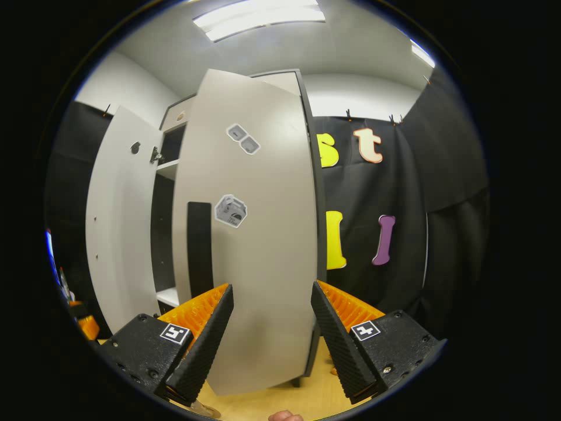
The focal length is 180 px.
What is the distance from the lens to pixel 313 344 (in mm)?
256

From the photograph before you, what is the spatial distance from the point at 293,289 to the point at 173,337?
25.6cm

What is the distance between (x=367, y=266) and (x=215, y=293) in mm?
834

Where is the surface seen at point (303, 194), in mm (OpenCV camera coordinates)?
(41, -33, 314)

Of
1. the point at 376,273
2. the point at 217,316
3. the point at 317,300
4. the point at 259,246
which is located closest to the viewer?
the point at 217,316

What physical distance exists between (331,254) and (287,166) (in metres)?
0.595

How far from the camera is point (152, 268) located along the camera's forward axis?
16.52 inches

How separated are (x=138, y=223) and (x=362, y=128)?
121.8 cm

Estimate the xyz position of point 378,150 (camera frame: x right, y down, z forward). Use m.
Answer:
(0.583, -0.410, 0.846)

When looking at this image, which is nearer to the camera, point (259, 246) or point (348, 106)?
point (259, 246)

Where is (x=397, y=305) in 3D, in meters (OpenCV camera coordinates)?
(0.719, 0.602, 0.688)

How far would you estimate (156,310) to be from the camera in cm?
36.9

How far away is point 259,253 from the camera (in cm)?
28.2

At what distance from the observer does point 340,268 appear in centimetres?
76.3

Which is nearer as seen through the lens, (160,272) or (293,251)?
(293,251)

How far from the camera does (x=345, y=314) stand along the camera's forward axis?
0.298ft

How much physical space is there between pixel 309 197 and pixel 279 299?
0.210 metres

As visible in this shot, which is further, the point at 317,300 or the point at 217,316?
the point at 317,300

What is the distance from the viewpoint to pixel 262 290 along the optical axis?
271 millimetres

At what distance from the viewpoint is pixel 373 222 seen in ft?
2.579

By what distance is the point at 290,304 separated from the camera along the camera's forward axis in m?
0.273

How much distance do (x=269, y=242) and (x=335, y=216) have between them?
57.7 cm

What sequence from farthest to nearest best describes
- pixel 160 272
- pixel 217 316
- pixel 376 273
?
pixel 376 273 > pixel 160 272 > pixel 217 316
